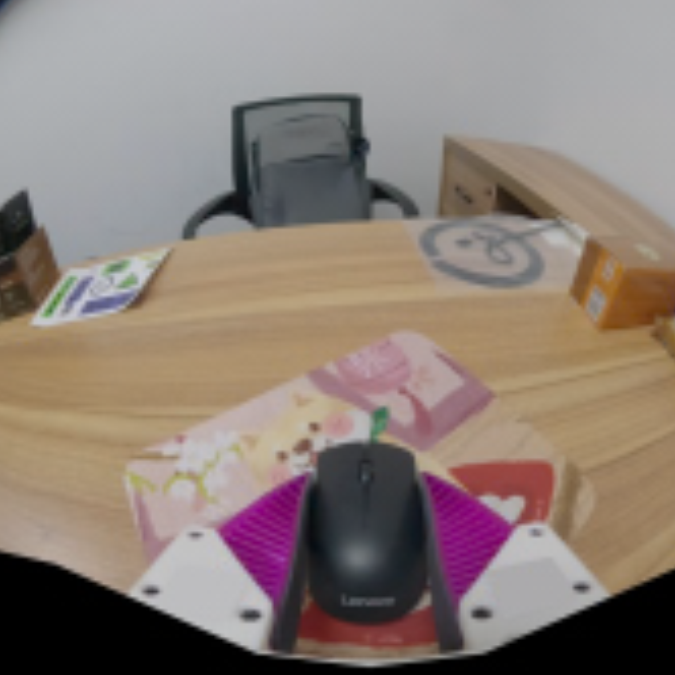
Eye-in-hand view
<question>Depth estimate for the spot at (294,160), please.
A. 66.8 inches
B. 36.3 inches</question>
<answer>B</answer>
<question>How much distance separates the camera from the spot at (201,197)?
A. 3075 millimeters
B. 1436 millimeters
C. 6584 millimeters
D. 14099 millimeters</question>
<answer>B</answer>
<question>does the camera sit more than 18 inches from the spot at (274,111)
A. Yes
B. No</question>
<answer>A</answer>
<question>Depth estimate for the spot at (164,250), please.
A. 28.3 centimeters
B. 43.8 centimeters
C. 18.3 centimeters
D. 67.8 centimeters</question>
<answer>B</answer>
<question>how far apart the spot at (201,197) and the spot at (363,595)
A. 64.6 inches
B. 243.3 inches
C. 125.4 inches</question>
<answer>A</answer>
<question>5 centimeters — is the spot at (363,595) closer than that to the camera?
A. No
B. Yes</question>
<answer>A</answer>
